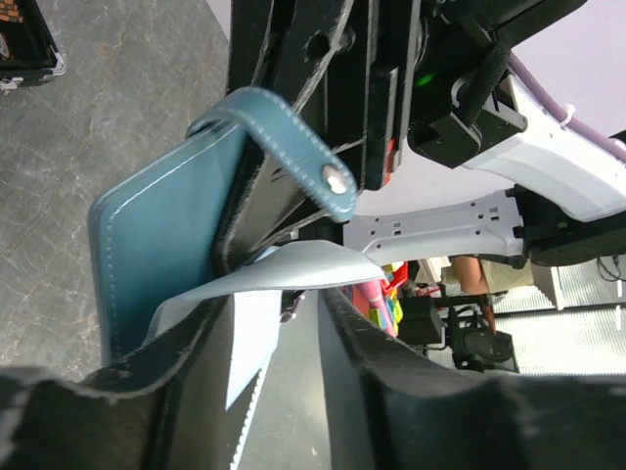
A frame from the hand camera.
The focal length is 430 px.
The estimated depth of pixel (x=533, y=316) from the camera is 412.6 centimeters.
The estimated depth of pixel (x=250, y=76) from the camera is 14.9 centimeters.
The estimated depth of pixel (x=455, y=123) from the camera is 26.2 centimeters.
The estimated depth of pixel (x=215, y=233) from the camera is 13.2 centimeters.
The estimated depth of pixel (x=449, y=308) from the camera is 386.7 centimeters.
